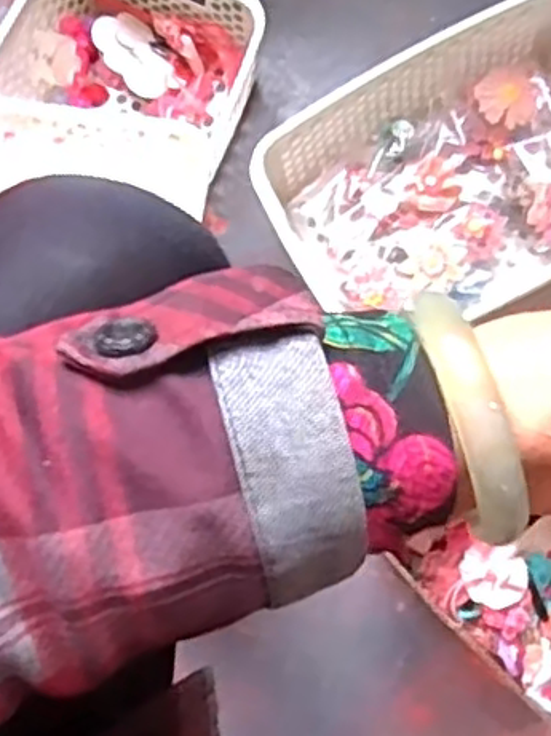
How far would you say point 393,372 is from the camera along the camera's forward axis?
24.0cm

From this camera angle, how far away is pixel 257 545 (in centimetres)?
23.7

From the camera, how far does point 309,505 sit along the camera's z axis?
0.765ft

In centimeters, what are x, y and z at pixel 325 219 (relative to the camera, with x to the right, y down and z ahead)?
(4.1, -12.4, 75.6)

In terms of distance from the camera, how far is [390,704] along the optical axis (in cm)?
71.3

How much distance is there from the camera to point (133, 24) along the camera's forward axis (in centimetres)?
77.9

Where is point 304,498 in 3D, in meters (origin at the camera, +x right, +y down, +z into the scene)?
(0.007, 0.033, 0.232)

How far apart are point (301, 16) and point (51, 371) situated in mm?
659

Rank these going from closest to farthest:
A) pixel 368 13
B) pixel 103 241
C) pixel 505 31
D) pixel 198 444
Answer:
pixel 198 444, pixel 103 241, pixel 505 31, pixel 368 13

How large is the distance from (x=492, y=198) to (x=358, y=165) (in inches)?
4.49

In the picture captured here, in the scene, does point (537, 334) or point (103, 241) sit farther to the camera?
point (103, 241)

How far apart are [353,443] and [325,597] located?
1.699 feet

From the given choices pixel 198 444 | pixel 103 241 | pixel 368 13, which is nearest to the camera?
pixel 198 444

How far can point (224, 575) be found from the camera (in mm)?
241

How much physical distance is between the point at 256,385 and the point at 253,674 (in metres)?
0.544

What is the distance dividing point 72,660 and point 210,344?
0.093 m

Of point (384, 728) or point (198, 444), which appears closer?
point (198, 444)

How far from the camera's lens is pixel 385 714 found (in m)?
0.713

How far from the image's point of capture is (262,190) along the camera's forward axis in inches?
27.09

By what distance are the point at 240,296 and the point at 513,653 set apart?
46.9cm

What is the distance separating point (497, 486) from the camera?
241mm

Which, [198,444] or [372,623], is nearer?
[198,444]

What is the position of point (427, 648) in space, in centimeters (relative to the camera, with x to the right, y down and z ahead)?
(11.7, 21.6, 71.2)
